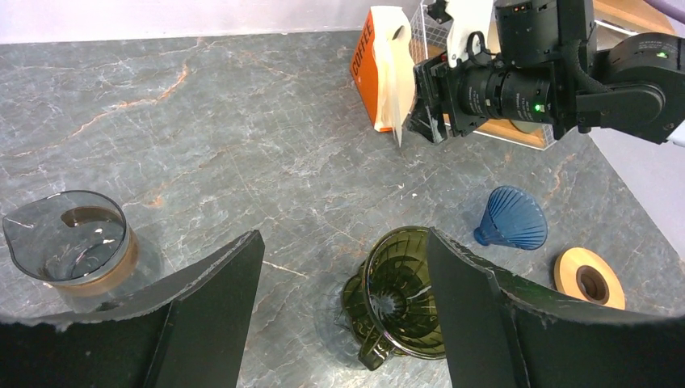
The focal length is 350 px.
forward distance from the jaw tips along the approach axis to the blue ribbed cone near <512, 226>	20.3 centimetres
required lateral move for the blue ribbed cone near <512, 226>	right
